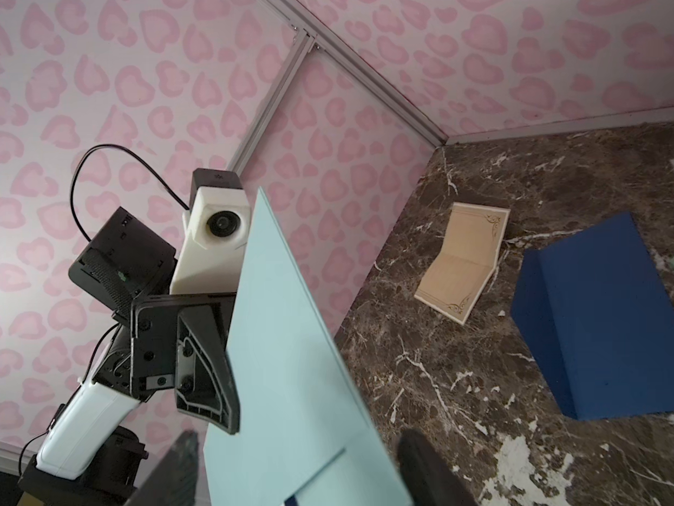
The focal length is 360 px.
Looking through the camera, the surface at 208,181 is about 22 cm away.
The surface at 433,77 and the surface at 479,474 are 63 cm apart.
The surface at 205,88 has a depth from the camera of 72 cm.
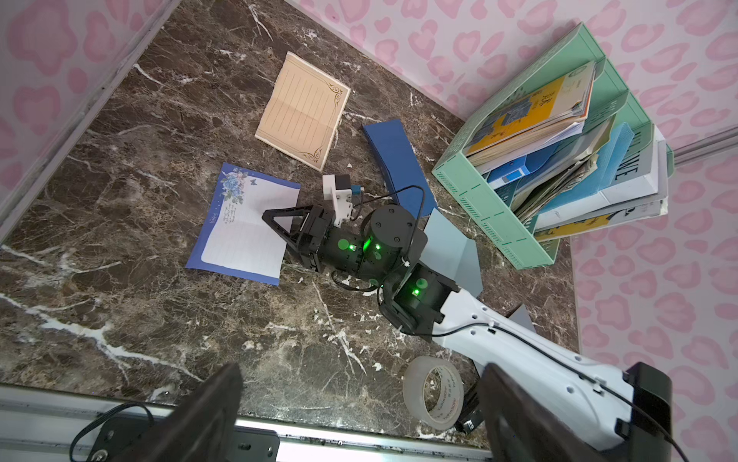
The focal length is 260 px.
Looking through the camera, the surface at 101,264 is about 32 cm away.
The surface at 101,264 and the surface at 652,384 are 61 cm apart.
The surface at 276,354 has a depth from the camera of 38 cm.
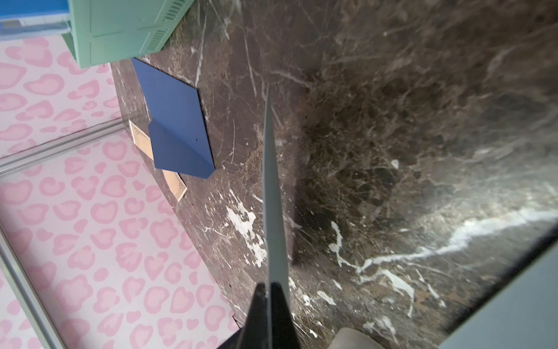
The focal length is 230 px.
Looking through the camera, the surface at 378,232 is about 16 cm away.
The surface at 348,279 and the surface at 299,203 are 8 cm apart.
The surface at 65,113 has a depth from the camera of 60 cm.
